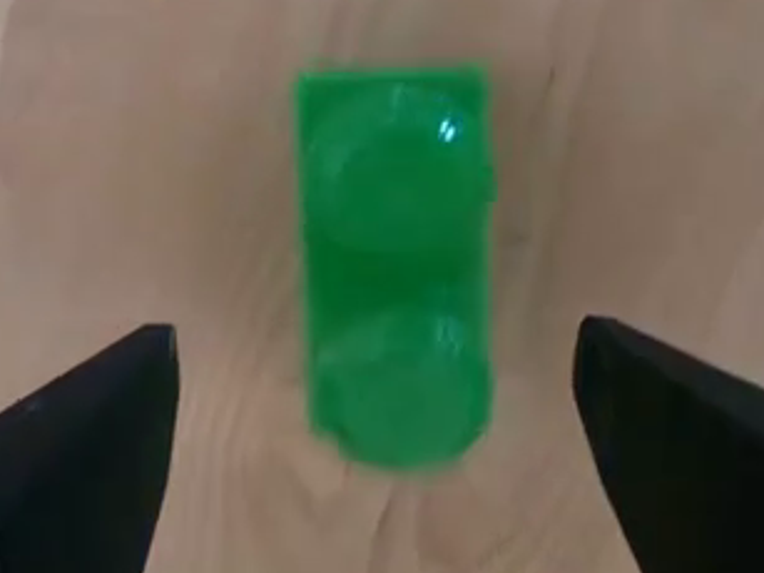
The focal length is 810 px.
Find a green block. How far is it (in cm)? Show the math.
Pixel: (391, 265)
Edges: (304, 273), (485, 264)
Size in pixels = √((485 - 304)² + (273 - 264)²) = 181 px
True size ≈ 2.9 cm
Depth = focal length · true size / size in pixels = 810 · 2.9 / 181 = 13.0 cm
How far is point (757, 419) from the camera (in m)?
0.073
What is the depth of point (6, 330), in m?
0.161
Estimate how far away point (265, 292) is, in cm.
15.8
